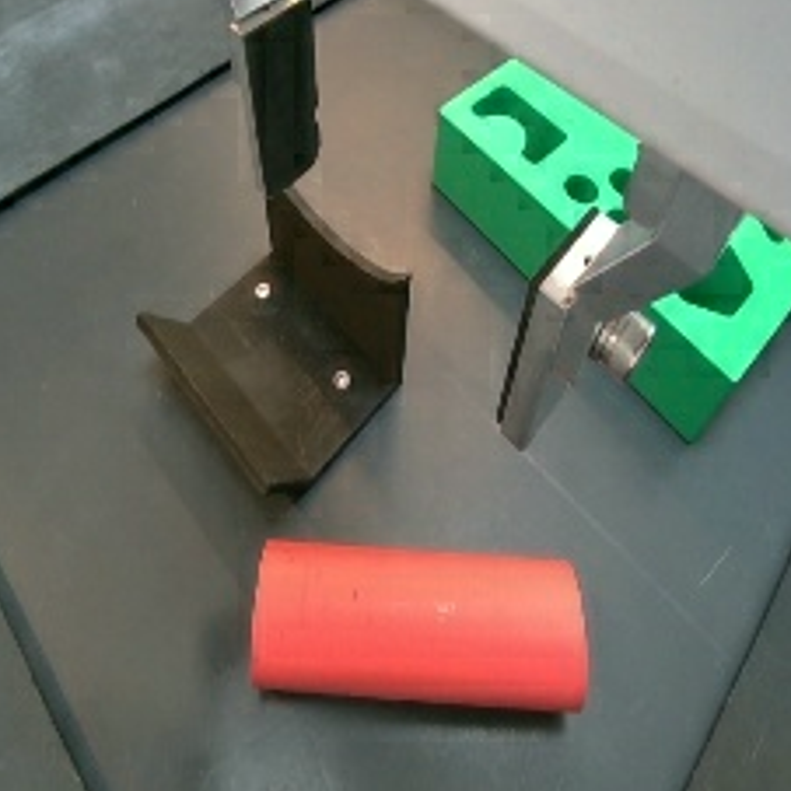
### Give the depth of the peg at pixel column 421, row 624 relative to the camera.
Approx. 9.6 inches

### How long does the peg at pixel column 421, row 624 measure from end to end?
Approx. 5.9 inches

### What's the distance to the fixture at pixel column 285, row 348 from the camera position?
Approx. 13.7 inches

